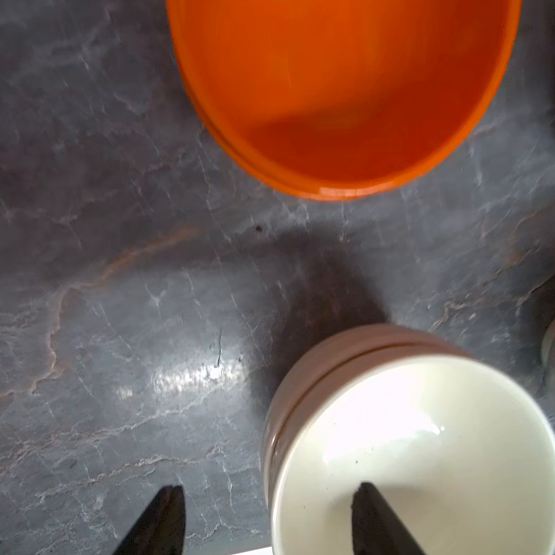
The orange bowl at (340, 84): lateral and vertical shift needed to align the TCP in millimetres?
33 mm right, then 97 mm up
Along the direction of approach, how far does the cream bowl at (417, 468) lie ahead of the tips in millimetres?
63 mm
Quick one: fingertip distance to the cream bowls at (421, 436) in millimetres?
115 mm
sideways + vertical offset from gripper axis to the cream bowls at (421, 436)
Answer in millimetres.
77 mm right, then 50 mm down
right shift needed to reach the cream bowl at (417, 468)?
yes
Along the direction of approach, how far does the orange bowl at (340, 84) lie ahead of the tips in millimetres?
121 mm
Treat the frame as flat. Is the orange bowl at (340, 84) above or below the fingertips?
above
